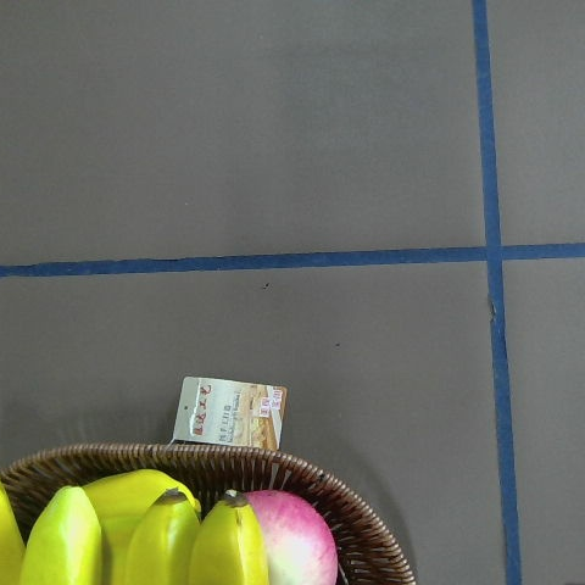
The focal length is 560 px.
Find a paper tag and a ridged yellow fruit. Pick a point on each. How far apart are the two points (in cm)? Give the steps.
Paper tag: pixel (218, 411), depth ≈ 37.6 cm
Ridged yellow fruit: pixel (229, 553), depth ≈ 26.7 cm
Offset in the image plane ≈ 5.2 cm
Depth offset = 37.6 - 26.7 = 10.9 cm
Distance = √(offset in the image plane² + depth offset²) = √(5.2² + 10.9²) = 12.1 cm
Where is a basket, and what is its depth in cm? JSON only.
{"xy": [211, 469], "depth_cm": 35.1}
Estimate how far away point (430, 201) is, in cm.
39.6
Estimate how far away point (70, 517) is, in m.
0.291
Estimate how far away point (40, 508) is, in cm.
36.5
